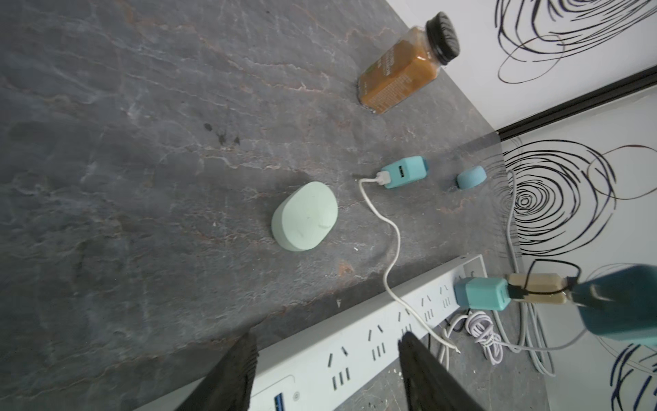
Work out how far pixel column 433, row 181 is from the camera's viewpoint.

0.373 meters.

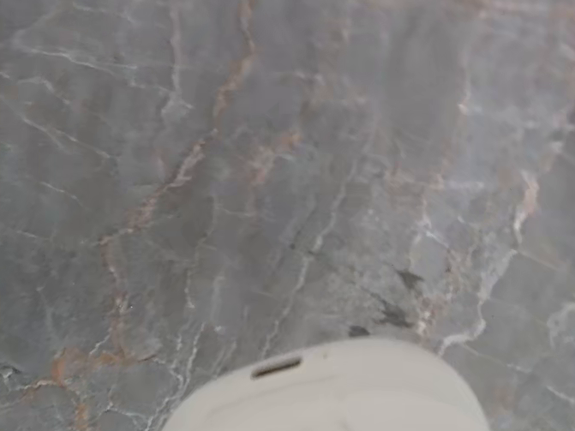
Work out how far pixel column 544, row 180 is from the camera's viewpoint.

0.129 meters.

